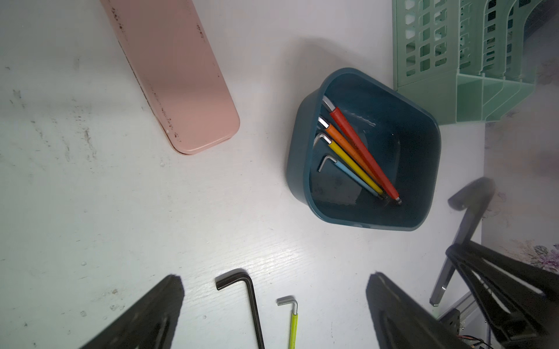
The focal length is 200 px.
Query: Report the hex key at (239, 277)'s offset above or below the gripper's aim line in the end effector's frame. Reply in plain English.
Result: The up/down offset of the hex key at (239, 277) from the tool axis, in the gripper frame, is 12.7 cm down.
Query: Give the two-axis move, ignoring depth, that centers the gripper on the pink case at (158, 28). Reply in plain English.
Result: 10.1 cm left and 11.5 cm up, roughly.
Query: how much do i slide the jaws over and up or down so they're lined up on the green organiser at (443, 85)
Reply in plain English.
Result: The offset is 24.7 cm right and 6.5 cm up.
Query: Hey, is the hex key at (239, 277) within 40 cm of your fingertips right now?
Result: yes
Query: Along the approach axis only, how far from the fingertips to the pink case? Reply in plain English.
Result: Around 14.0 cm forward.
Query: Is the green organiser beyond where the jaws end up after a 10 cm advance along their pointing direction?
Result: yes
